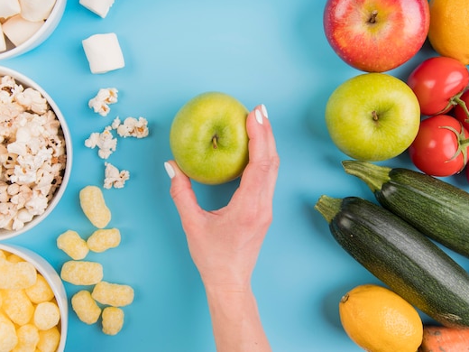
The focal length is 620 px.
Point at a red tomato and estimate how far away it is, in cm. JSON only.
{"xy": [440, 146], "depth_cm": 47.6}
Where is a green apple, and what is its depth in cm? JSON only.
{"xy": [372, 116], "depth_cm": 46.2}
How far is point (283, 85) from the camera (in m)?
0.52
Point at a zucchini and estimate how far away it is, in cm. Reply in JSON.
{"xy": [406, 262], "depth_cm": 48.1}
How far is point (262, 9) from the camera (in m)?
0.52
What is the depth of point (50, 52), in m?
0.51
